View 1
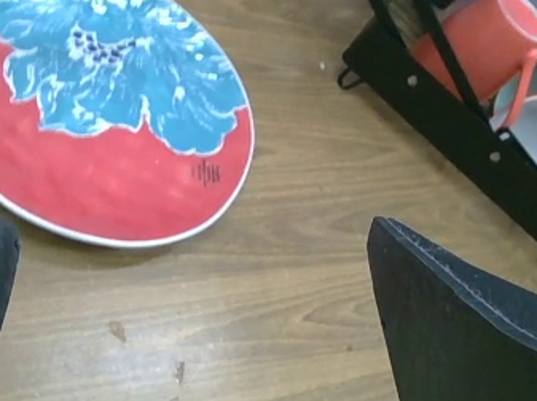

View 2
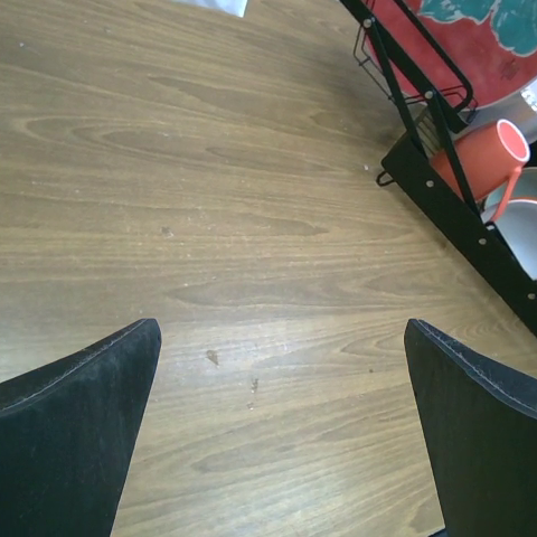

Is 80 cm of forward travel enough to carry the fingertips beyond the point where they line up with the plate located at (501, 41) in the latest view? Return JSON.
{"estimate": true}

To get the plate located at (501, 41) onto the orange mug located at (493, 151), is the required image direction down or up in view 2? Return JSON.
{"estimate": "down"}

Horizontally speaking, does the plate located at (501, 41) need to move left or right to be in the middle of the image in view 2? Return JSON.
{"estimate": "left"}

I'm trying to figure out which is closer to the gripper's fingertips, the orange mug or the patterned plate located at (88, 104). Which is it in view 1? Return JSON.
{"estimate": "patterned plate"}

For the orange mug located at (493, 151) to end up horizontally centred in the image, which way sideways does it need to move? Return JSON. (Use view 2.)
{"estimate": "left"}

